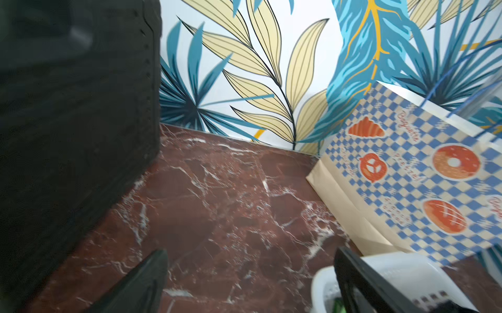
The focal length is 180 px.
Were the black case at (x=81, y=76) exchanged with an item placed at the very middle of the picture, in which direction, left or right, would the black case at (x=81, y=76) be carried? right
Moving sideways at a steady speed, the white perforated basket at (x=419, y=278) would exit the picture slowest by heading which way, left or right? left
